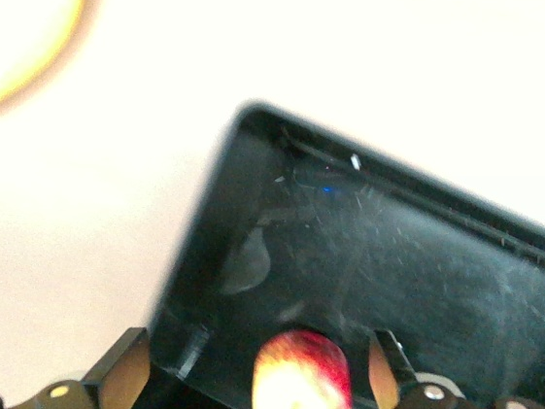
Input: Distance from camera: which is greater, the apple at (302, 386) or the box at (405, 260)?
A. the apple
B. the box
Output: B
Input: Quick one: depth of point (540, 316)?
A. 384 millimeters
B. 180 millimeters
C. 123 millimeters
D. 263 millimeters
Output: D
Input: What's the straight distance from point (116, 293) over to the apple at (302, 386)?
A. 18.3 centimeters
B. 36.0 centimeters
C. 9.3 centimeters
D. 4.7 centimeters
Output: A
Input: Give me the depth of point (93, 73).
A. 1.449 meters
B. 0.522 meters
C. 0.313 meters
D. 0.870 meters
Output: C
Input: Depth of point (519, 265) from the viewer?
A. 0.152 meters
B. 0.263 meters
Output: B
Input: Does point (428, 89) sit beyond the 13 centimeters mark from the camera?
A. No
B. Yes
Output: B
